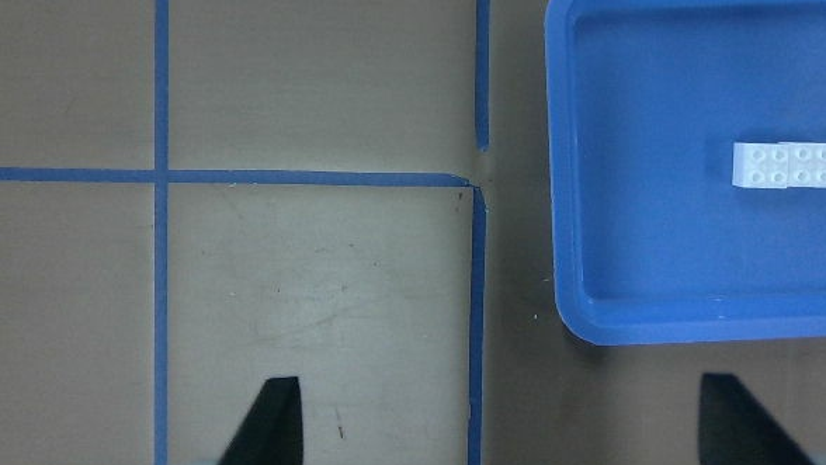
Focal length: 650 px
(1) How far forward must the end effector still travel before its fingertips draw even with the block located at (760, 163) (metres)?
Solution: 0.312
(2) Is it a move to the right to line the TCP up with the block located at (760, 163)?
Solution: Yes.
